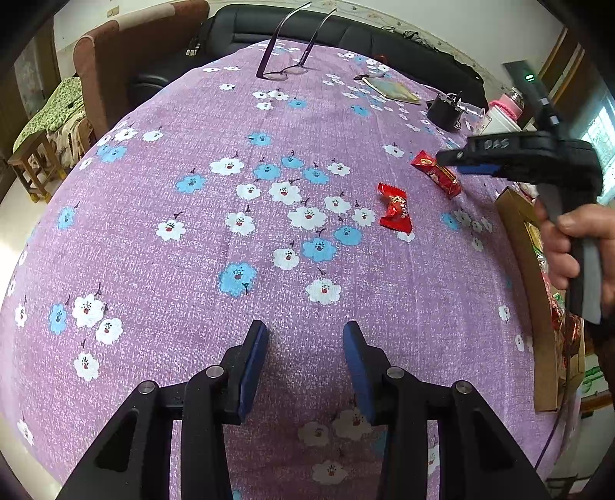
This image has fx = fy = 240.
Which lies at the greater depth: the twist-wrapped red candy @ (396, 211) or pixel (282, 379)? The twist-wrapped red candy @ (396, 211) is farther.
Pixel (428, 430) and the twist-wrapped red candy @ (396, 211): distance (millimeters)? The distance is about 173 millimeters.
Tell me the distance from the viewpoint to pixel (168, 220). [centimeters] 14.3 centimeters from the camera.
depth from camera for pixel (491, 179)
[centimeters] I'd estimate 28.6 centimeters.
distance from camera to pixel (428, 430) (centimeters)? Estimated at 11.6 centimeters.
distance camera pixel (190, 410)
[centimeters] Around 5.6 centimeters.
